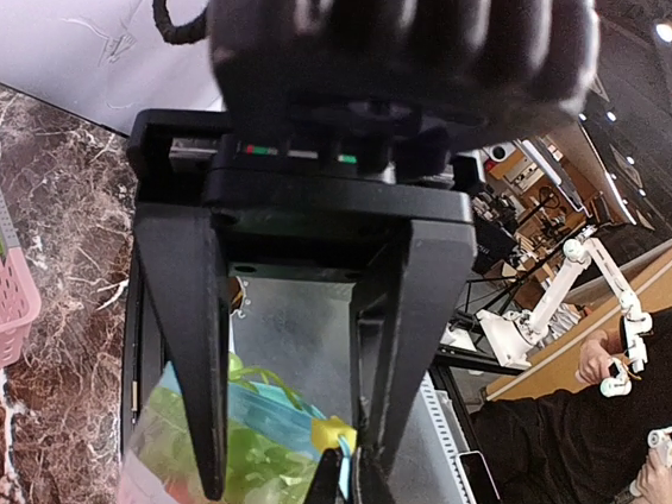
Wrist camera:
**Depth reading at point (x=639, y=477) in inches?**
~25.4 inches

**Depth reading at point (x=249, y=414) in inches?**
~4.8 inches

**Depth reading at point (x=209, y=358) in inches?**
~3.7 inches

**Depth reading at point (x=36, y=447) in inches?**
~9.1 inches

**Depth reading at point (x=256, y=273) in inches?**
~5.9 inches

